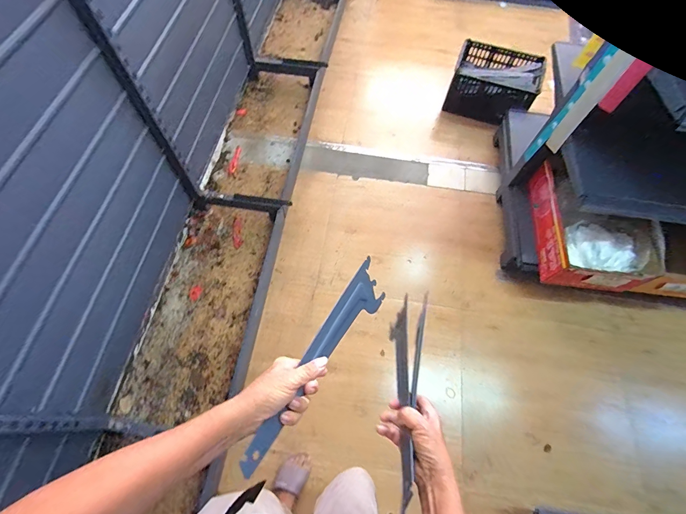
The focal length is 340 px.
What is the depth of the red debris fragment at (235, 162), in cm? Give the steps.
Edge pixels: (239, 145), (230, 174)
Physical span ≈ 13.9 cm
Span in the image = √((239 - 230)² + (174 - 145)²) = 30 px
Distance from the camera = focal length × physical span / span in the image = 340 × 13.9 / 30 = 157.5 cm
